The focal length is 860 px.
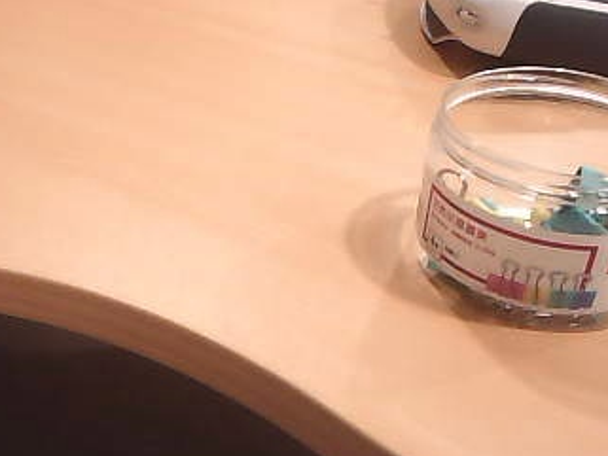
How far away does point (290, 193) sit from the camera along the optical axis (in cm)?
41.3

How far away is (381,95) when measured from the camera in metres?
0.51

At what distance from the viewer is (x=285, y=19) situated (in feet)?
1.97

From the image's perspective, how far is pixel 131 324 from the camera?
1.114ft

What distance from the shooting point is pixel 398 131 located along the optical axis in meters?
0.47

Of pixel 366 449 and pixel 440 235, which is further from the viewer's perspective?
pixel 440 235

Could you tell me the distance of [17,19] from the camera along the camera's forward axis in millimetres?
578

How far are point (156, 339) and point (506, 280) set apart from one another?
0.14m

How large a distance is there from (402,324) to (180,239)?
10.5 cm

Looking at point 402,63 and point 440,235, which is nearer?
point 440,235

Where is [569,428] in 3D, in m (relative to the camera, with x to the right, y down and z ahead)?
(0.089, 0.068, 0.301)

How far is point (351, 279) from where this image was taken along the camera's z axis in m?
0.36

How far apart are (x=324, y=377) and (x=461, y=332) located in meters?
0.06

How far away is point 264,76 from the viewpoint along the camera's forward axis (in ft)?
1.71

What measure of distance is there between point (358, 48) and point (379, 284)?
0.816 ft

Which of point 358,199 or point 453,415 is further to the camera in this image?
point 358,199

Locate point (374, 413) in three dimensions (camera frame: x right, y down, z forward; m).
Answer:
(0.024, 0.064, 0.300)

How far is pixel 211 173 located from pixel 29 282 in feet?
0.37

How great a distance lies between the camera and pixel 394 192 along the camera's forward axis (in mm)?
420

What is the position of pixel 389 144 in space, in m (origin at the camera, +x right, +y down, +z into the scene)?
(0.045, -0.044, 0.457)

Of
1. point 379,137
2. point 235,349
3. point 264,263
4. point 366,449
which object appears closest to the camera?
point 366,449

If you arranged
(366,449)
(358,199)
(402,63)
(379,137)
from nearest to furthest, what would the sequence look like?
(366,449), (358,199), (379,137), (402,63)

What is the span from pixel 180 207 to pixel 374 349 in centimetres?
12.3
